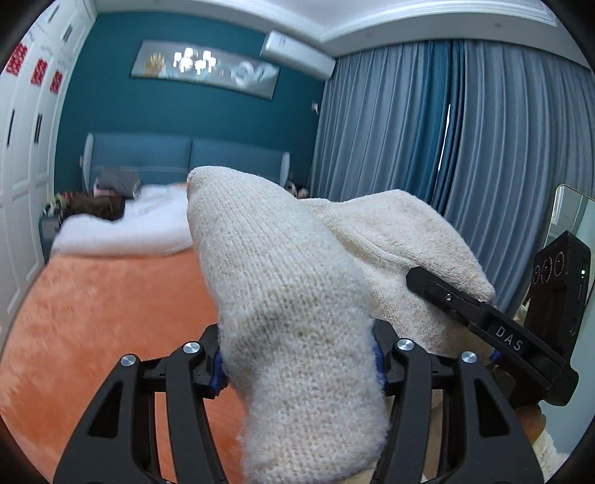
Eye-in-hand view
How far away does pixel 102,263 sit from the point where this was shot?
75.0cm
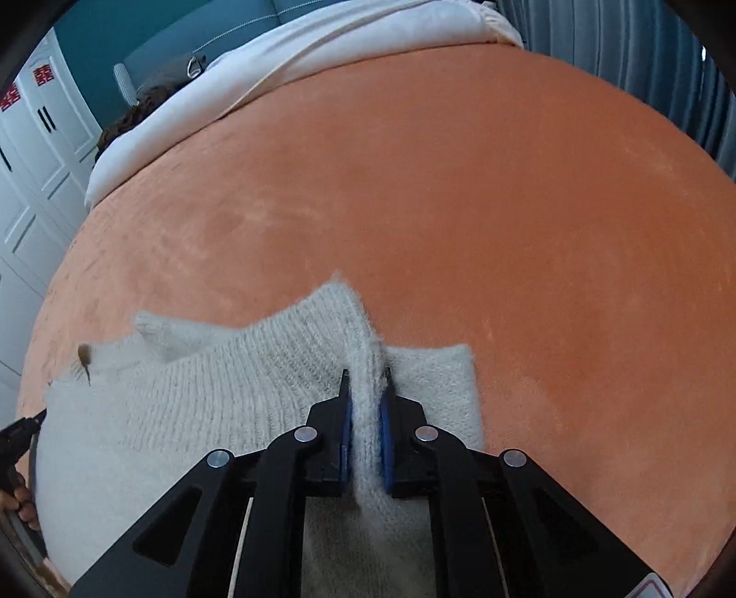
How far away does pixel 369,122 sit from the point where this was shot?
29.4cm
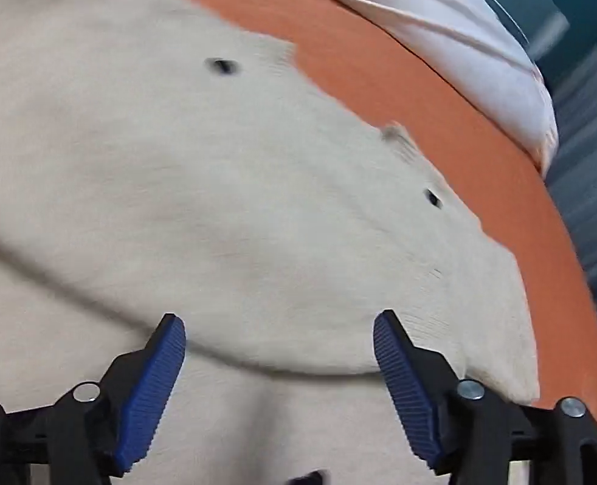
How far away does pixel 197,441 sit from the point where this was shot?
11.4cm
